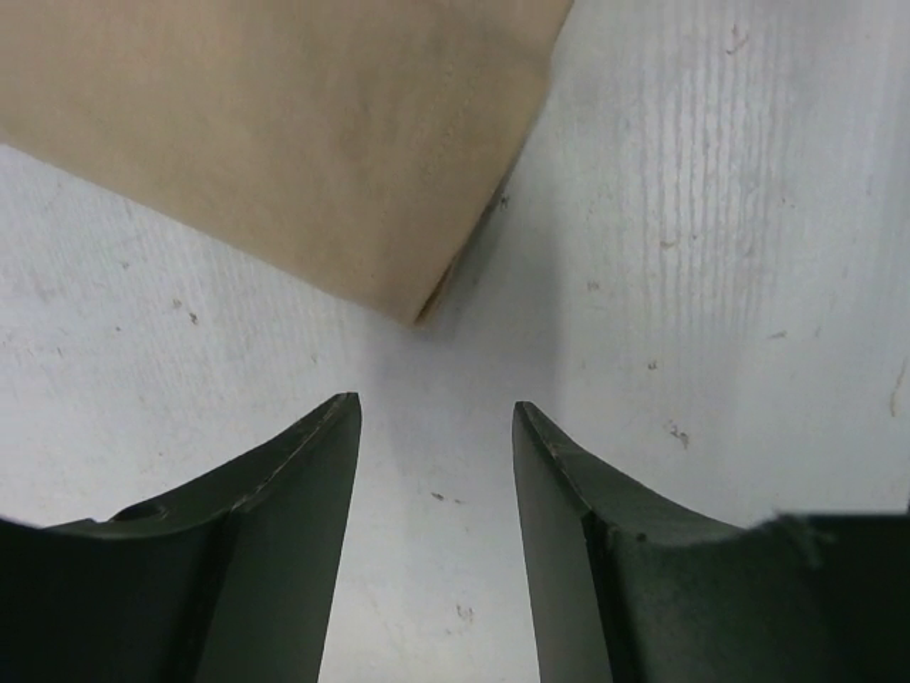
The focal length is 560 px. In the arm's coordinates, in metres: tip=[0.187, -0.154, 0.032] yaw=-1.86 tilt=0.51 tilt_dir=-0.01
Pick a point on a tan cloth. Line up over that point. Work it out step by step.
Tan cloth: at (339, 138)
Where the gripper would land: (447, 376)
Error right in the picture ~ -0.028 m
Error up in the picture ~ 0.068 m
Picture right, in the arm's axes = (cos(yaw), sin(yaw)) = (cos(-1.86), sin(-1.86)) = (-0.285, -0.958)
Picture up, in the arm's axes = (-sin(yaw), cos(yaw)) = (0.958, -0.285)
Move = error right * picture right + error up * picture up = -0.028 * (-0.285, -0.958) + 0.068 * (0.958, -0.285) = (0.073, 0.007) m
Goal = tip + move = (0.187, -0.154) + (0.073, 0.007) = (0.260, -0.147) m
Length of the move = sqrt(0.073**2 + 0.007**2) = 0.073 m
Lined up before the move (within 0.02 m)? 0.073 >= 0.02, so no
